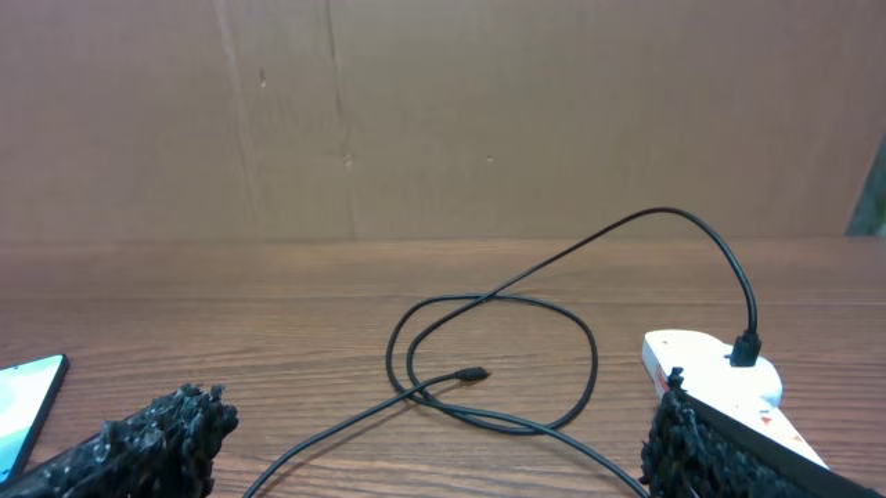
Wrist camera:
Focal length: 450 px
| the connector near (x=745, y=350) left/right of gripper | right |
| jaw tips to the connector near (x=745, y=350) forward along the gripper's axis | 15.9 centimeters |
